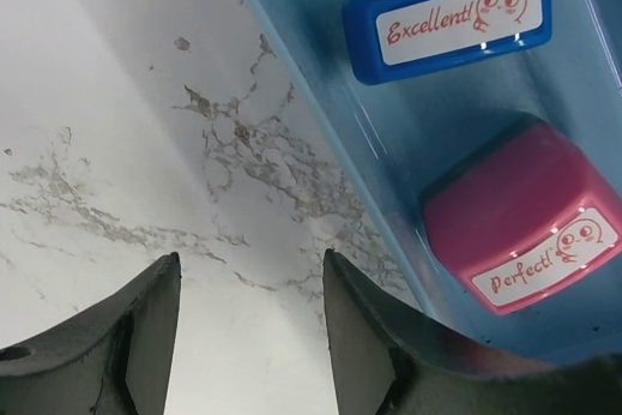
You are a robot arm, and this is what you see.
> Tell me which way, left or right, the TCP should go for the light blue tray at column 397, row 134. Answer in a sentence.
Relative to the gripper, the light blue tray is on the right.
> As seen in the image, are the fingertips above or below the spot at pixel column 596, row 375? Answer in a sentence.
In the image, the fingertips are above the spot at pixel column 596, row 375.
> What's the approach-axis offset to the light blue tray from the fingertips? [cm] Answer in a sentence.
In the pointing direction, the distance still to close between the jaws and the light blue tray is 3.1 centimetres.
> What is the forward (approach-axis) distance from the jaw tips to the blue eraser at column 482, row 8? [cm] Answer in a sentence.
The forward distance from the fingertips along the gripper's pointing direction to the blue eraser at column 482, row 8 is 2.6 centimetres.
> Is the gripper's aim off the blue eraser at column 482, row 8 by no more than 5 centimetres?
Nope.
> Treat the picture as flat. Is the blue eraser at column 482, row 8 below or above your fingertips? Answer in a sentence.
In the picture, the blue eraser at column 482, row 8 is above the fingertips.
